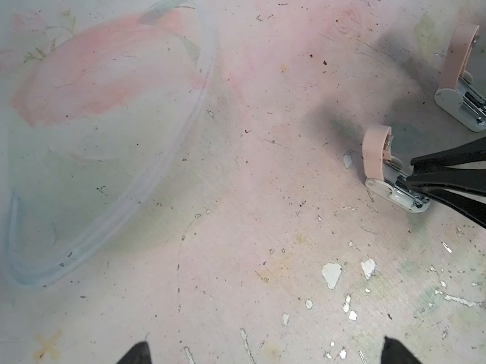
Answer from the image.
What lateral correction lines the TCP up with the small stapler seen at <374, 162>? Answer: 0.098m to the right
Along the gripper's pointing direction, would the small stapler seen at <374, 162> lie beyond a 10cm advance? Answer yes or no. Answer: Yes
